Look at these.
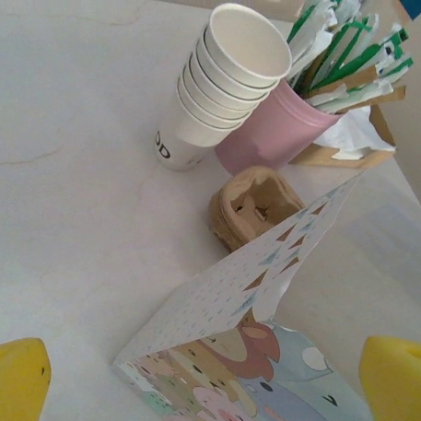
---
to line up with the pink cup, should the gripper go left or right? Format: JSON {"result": "right"}
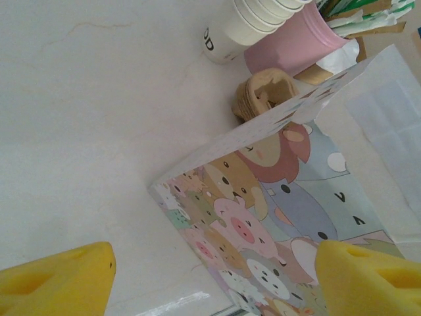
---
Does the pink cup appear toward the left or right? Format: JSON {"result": "right"}
